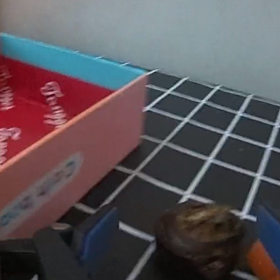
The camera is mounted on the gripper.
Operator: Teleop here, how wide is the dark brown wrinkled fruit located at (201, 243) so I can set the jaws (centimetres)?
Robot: Approximately 4.5 cm
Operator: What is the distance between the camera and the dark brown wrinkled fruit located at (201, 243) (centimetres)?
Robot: Approximately 15.7 cm
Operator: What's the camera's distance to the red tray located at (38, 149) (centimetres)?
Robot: Approximately 14.4 cm
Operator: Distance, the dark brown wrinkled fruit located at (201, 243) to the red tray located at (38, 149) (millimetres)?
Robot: Approximately 88 mm
